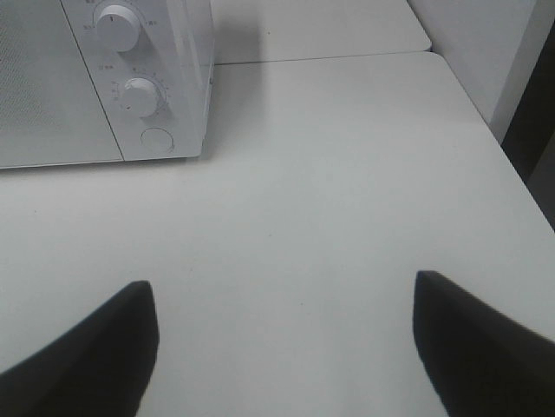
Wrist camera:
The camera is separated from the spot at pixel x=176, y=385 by 34.8 cm.
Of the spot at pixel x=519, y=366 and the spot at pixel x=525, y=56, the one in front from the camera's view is the spot at pixel x=519, y=366.
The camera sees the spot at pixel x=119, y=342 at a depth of 10.6 cm.
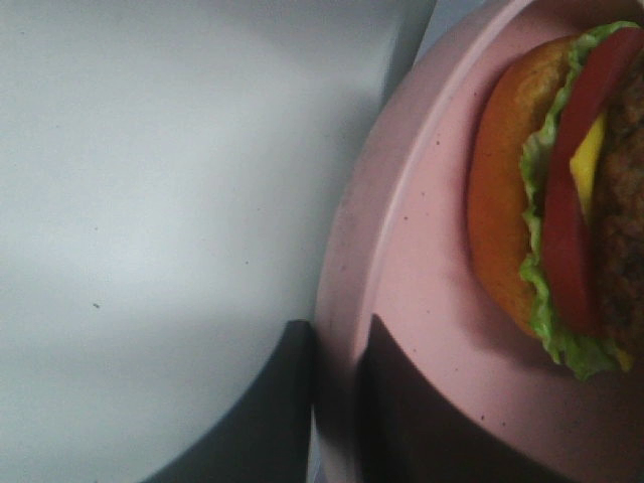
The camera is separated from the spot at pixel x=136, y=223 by 18.8 cm.
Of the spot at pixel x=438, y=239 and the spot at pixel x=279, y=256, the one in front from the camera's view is the spot at pixel x=438, y=239.
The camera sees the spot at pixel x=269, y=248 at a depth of 22.6 cm.
